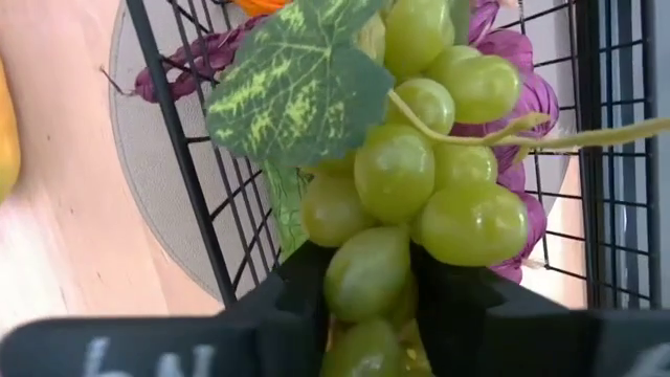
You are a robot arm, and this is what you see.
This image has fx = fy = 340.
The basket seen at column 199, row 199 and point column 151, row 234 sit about 5.5 inches from each other.
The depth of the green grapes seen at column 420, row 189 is 3.1 inches.
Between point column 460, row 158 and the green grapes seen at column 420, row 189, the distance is 0.6 inches.
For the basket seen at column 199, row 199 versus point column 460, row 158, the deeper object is the basket seen at column 199, row 199.
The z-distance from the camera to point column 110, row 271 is 9.0 inches.
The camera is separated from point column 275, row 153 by 2.9 inches.
